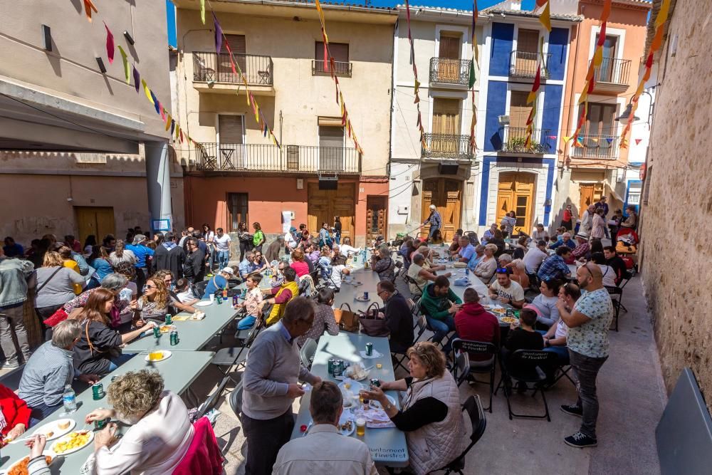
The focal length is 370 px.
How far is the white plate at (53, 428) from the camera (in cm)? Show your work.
Opposite edges: (32, 435), (73, 419)
Physical size ≈ 31.6 cm
Apparent size = sqrt((73 - 32)^2 + (435 - 419)^2) = 44 px
Distance = focal length * physical size / apparent size = 370 * 31.6 / 44 = 265.7 cm
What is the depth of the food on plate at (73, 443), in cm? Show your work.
Opposite edges: (52, 450), (93, 433)
Physical size ≈ 30.2 cm
Apparent size = sqrt((93 - 52)^2 + (450 - 433)^2) = 44 px
Distance = focal length * physical size / apparent size = 370 * 30.2 / 44 = 254.0 cm
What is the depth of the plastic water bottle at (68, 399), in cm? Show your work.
Opposite edges: (67, 384), (71, 414)
Physical size ≈ 23.3 cm
Apparent size = sqrt((71 - 67)^2 + (414 - 384)^2) = 30 px
Distance = focal length * physical size / apparent size = 370 * 23.3 / 30 = 287.4 cm
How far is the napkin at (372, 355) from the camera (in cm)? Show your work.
Opposite edges: (359, 355), (382, 353)
Physical size ≈ 24.1 cm
Apparent size = sqrt((382 - 359)^2 + (355 - 353)^2) = 23 px
Distance = focal length * physical size / apparent size = 370 * 24.1 / 23 = 387.7 cm
